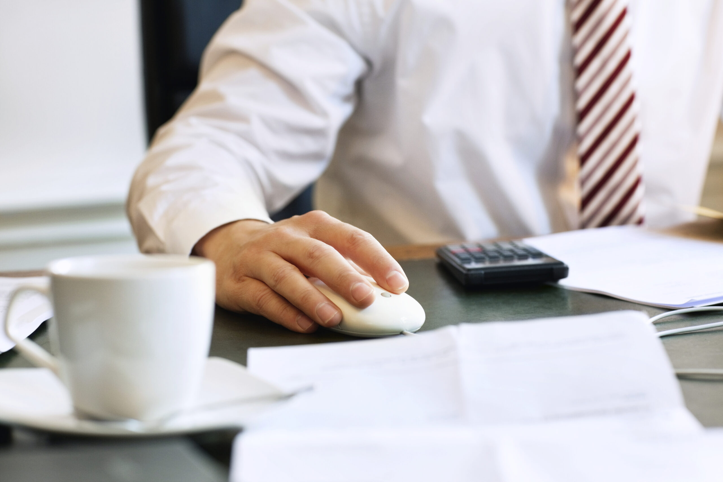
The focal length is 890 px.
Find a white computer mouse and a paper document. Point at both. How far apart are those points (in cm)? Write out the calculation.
White computer mouse: at (376, 313), depth ≈ 69.0 cm
Paper document: at (479, 376), depth ≈ 57.5 cm
Gap in the image plane ≈ 7.2 cm
Depth gap = 69.0 − 57.5 = 11.5 cm
Straight-line distance = √(gap in the image plane² + depth gap²) = √(7.2² + 11.5²) = 13.6 cm
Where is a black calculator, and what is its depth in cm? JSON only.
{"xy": [500, 264], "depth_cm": 83.6}
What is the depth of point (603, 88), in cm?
116.6
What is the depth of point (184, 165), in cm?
102.9
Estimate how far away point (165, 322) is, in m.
0.529
